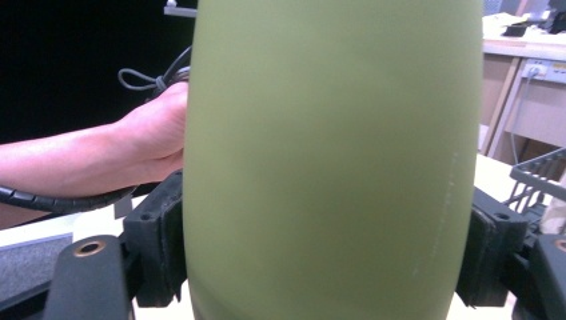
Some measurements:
Please report the distance between the lens and point <163, 246>. Report lengths in m. Leave out the unit.
0.073
Please report the distance between the lens and point <134, 244>. Report lengths in m. Leave out the unit.
0.072
Please report the distance between the lens and point <30, 214>. Report lengths in m. Leave out the unit.
0.218
Please report the distance between the lens and point <525, 59>. Report lengths in m. Leave out the unit.
1.319
Please report the distance between the lens and point <519, 83>. Report lengths in m. Leave out the unit.
1.363
Please report the distance between the lens and point <442, 276>. Report lengths in m. Leave out the unit.
0.064
Give me the range from the camera to point <206, 194>. Report lengths in m. Leave out the unit.
0.063
Roughly how far is point <442, 276> from point <525, 59> in the actual scene? Report lengths in m. Leave out the unit.
1.723
